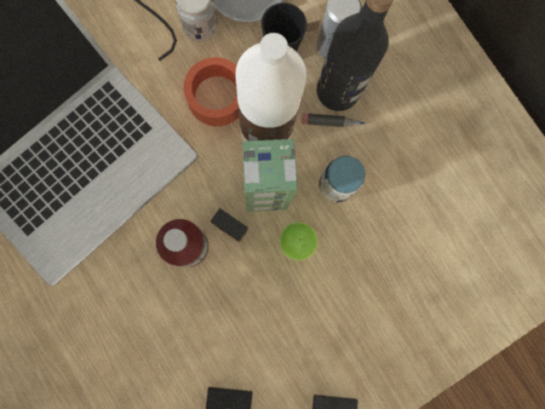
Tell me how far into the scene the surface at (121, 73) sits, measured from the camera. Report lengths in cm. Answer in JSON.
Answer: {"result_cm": 84.6}
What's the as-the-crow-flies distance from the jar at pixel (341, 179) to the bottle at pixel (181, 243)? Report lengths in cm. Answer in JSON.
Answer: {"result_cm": 25.2}
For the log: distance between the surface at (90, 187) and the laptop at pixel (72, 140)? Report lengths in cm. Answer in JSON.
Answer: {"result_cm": 8.4}
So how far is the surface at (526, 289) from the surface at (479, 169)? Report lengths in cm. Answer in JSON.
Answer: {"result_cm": 21.3}
